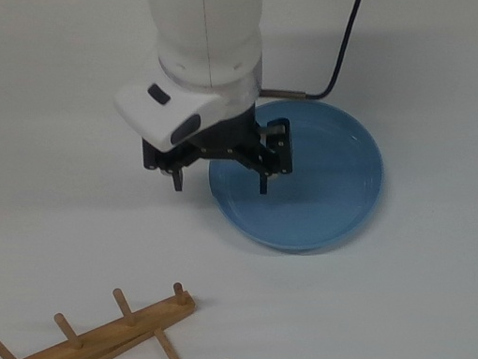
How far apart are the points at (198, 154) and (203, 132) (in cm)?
6.0
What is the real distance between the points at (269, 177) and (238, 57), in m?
0.215
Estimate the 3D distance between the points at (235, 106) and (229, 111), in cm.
0.7
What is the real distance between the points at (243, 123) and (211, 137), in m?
0.032
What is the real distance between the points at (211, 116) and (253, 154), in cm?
13.3
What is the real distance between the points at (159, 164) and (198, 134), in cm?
10.9
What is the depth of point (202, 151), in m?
0.809
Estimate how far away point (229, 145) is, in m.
0.775
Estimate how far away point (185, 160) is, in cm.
82.9
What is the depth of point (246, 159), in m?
0.827
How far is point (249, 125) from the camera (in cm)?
77.9
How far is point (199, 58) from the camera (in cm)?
66.0
